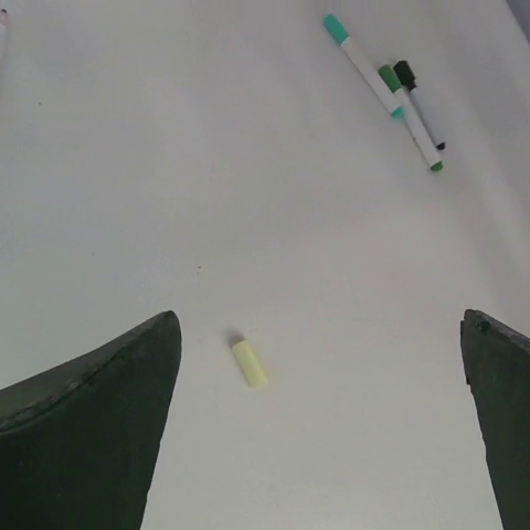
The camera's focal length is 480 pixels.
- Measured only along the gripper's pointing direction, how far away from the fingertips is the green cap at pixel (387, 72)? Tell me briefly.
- About 15 in.
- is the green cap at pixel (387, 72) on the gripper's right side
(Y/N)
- Y
